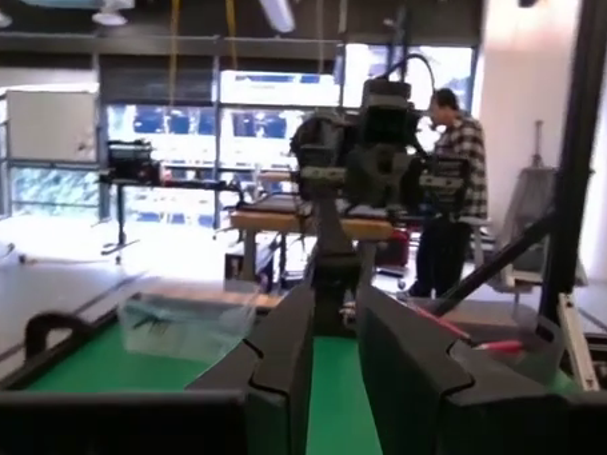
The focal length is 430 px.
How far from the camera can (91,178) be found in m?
4.391

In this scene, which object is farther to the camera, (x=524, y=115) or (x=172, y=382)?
(x=524, y=115)

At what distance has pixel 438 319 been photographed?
68.0 cm

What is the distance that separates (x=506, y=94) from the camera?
4111mm

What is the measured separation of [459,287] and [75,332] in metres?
0.610

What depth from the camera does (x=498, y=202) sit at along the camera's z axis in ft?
13.574

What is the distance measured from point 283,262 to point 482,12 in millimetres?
3240

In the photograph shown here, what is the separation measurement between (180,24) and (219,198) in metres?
1.855

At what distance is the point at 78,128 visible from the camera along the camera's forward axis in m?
4.318

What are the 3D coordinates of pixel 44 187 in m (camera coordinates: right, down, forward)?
(-2.697, -0.417, 4.410)

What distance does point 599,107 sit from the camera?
0.645 meters

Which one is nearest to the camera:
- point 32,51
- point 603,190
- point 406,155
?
point 406,155

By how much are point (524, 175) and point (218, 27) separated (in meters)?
3.353

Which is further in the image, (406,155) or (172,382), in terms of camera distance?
(172,382)

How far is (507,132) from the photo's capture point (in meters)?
4.137

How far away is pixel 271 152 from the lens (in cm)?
435.0

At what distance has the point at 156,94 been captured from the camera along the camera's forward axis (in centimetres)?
440.9

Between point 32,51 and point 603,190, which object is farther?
point 32,51

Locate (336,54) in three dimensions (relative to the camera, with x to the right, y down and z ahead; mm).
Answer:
(337, -1769, 4420)

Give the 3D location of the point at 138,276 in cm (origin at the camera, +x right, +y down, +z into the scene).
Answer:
(-145.8, 43.5, 375.7)

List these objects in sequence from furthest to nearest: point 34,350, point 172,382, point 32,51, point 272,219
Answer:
point 32,51 > point 272,219 > point 34,350 > point 172,382

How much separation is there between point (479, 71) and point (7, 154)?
4.790 metres

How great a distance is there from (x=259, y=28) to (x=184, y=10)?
2.621 ft
